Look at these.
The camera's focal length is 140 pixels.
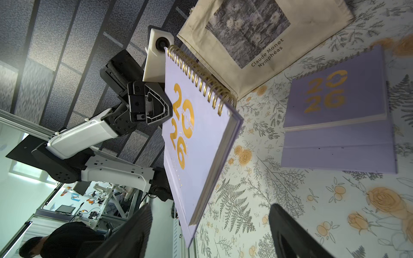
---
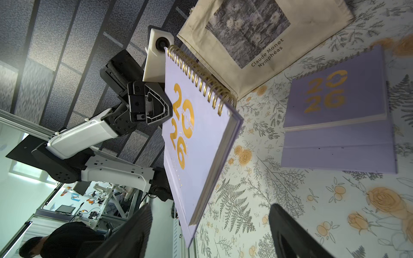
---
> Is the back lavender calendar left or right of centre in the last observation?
right
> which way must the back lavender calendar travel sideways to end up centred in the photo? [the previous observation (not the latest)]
left
